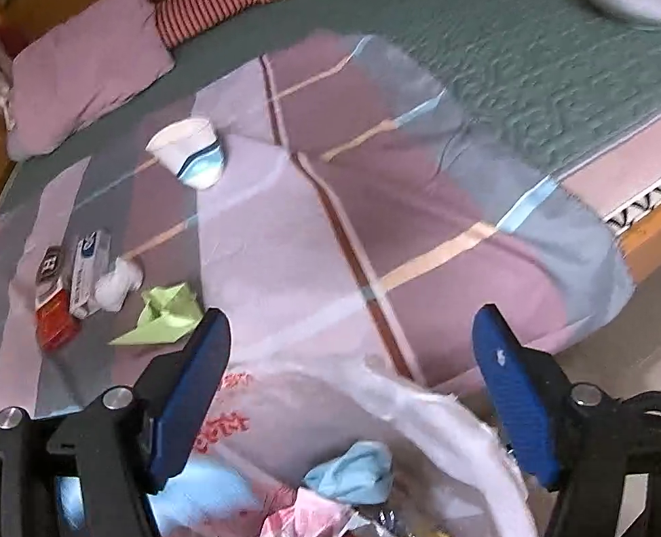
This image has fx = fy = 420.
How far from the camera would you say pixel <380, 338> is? Pixel <380, 338> is at a depth of 0.32 m.
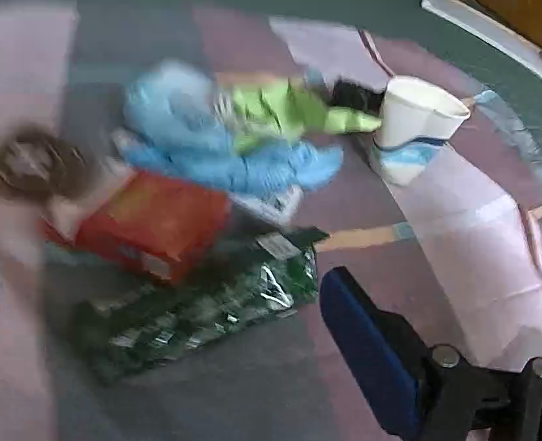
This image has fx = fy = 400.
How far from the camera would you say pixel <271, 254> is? Pixel <271, 254> is at a depth of 0.22 m.
